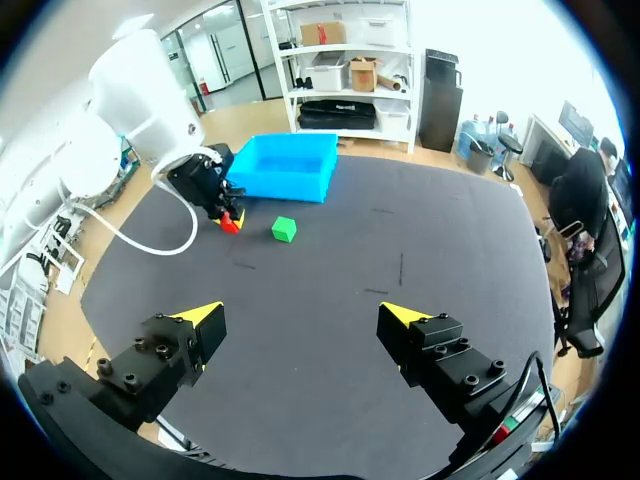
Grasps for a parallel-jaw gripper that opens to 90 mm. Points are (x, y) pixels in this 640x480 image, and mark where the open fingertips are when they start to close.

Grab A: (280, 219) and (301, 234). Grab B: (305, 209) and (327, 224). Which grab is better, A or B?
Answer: A

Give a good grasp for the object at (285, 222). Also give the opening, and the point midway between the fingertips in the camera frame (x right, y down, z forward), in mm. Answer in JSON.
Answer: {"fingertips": [[266, 229], [306, 235]], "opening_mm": 78, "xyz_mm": [-42, -1, 380]}

